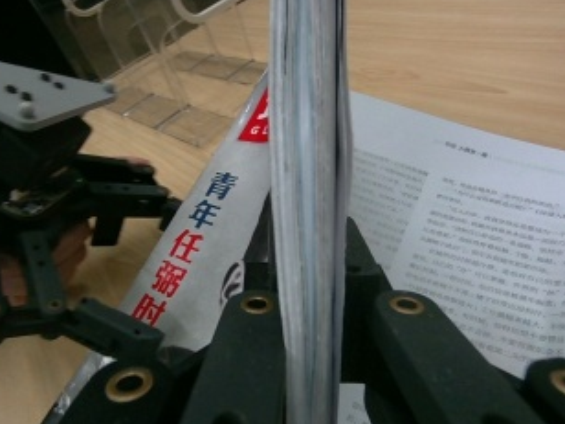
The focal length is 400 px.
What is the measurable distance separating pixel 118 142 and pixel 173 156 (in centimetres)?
9.4

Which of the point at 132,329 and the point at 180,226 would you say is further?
the point at 180,226

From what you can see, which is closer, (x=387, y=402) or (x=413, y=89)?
(x=387, y=402)

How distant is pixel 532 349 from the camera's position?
16.7cm

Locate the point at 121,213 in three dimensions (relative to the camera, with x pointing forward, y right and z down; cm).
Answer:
(23.6, -9.6, 0.1)

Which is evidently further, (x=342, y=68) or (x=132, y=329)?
(x=132, y=329)

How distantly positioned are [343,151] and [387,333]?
0.032m

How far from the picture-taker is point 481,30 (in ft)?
1.207

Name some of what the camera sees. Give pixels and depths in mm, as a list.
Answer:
- text page (490, 234): 211 mm
- rack (160, 50): 379 mm

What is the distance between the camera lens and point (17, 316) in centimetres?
16.2

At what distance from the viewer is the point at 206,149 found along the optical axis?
13.94 inches

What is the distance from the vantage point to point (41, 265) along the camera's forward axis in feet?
0.574

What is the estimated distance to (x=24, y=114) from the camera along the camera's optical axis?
168 mm

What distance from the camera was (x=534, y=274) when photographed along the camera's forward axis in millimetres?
189

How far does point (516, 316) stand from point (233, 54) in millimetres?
432

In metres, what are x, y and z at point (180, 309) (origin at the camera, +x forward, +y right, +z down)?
(0.202, -0.052, 0.050)

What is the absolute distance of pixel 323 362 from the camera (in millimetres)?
67

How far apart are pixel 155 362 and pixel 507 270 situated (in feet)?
0.612
